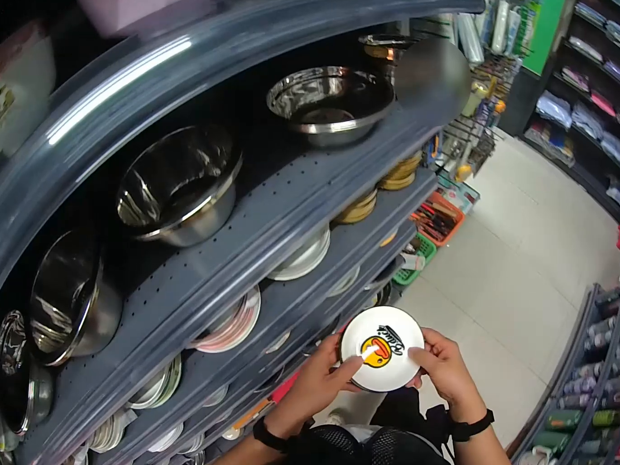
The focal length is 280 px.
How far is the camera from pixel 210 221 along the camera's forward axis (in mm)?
333

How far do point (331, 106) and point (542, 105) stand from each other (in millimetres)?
2856

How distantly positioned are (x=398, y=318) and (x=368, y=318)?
0.157ft

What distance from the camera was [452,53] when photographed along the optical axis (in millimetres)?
450

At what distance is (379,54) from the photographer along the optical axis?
0.400 metres

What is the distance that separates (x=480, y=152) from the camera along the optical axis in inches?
49.84

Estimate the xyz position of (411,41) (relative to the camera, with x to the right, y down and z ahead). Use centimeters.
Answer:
(19.2, -38.6, 43.3)

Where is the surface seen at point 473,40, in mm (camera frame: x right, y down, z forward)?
(388, -483, 476)

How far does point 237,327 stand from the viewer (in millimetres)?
449

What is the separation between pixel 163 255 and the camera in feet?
1.102

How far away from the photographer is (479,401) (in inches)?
11.62

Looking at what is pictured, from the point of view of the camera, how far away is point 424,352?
366mm

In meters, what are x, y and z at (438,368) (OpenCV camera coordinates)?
(0.173, 0.187, 0.319)

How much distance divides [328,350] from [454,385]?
189 millimetres

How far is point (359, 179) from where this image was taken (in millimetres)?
390
